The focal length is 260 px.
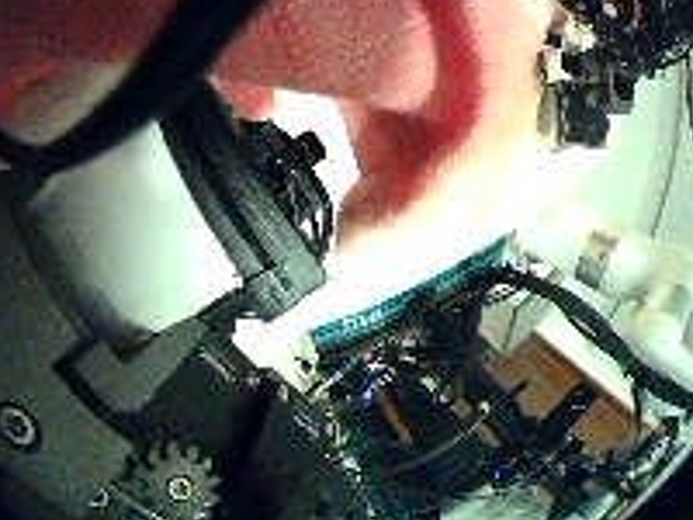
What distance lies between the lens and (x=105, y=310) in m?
0.173

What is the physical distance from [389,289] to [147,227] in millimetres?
214

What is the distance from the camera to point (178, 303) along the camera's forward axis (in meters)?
0.192

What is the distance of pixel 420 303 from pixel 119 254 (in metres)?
0.356

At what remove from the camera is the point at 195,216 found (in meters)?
0.156

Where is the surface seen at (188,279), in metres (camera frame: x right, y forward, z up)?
(-0.114, 0.182, -0.022)

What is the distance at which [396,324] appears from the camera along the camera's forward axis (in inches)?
15.76

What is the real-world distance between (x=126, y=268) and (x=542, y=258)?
50.0 centimetres

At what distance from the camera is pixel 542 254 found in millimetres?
363

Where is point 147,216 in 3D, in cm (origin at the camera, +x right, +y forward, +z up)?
(-12.8, 14.3, 1.7)

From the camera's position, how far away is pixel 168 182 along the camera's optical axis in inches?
5.34

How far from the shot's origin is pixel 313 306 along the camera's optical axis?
0.242m

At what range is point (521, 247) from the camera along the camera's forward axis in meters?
0.395

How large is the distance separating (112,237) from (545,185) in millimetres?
465

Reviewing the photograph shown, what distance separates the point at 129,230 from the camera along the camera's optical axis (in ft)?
0.474

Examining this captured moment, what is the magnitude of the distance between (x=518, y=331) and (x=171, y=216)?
1.410 metres

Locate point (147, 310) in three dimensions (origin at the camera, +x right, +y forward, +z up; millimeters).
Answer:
(-155, 187, -55)

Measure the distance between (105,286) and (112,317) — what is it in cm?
3.6
